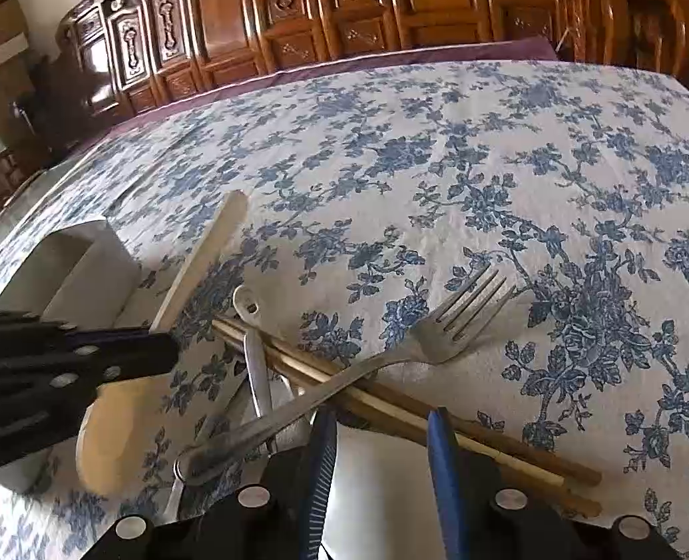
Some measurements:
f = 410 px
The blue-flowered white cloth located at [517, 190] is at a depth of 0.260 m.
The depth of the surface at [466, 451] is 0.094 m.
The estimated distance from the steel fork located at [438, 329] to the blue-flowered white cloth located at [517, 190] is 0.131 m.
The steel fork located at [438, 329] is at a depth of 0.194 m.
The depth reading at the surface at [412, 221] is 0.260 m.
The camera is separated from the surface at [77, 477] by 0.182 m.
